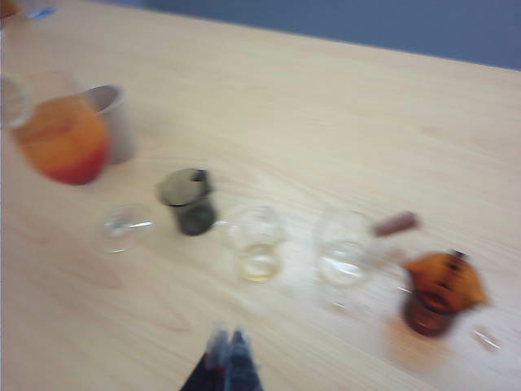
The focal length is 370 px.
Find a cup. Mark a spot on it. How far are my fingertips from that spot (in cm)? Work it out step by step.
Where the fingertips would meet: pixel (230, 338), depth ≈ 9.6 cm
Cup: pixel (106, 97), depth ≈ 53.0 cm
Forward = object depth − fingertip depth = 53.0 − 9.6 = 43.4 cm
Right of the fingertips ≈ -21.8 cm
Down from the fingertips ≈ -17.5 cm
Straight-line distance = √(forward² + right² + down²) = √(43.4² + (-21.8)² + (-17.5)²) = 51.6 cm
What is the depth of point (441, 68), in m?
0.607
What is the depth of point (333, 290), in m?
0.380
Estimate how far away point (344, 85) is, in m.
0.612
